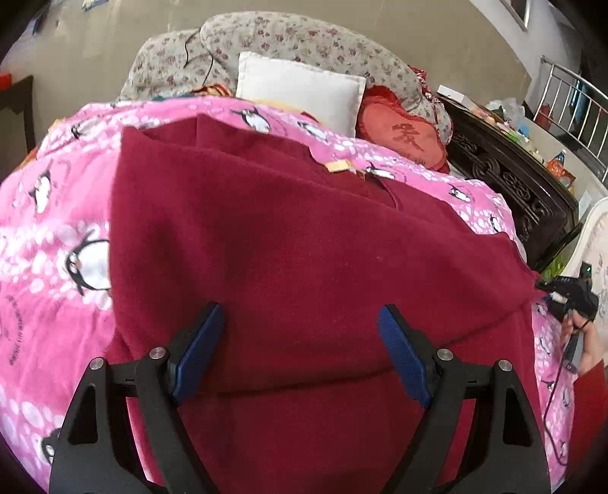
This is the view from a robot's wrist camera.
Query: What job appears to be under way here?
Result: Folding a garment on a bed
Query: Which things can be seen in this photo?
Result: There is a dark red garment, a pink penguin-print bedspread, a white pillow, a red cushion, a floral headboard, a dark carved piece of furniture, a metal railing and black grippers, one of them held in a hand.
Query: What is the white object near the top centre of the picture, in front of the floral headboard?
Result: It is a white pillow.
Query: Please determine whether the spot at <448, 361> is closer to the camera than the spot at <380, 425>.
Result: yes
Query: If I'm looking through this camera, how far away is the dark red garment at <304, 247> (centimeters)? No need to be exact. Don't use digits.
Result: thirteen centimetres
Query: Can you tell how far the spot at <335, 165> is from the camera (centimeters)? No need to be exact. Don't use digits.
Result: twenty-three centimetres
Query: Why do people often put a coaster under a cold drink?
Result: A coaster keeps moisture from the glass from marking the table.
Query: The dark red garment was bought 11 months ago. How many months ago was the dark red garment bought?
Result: 11 months ago
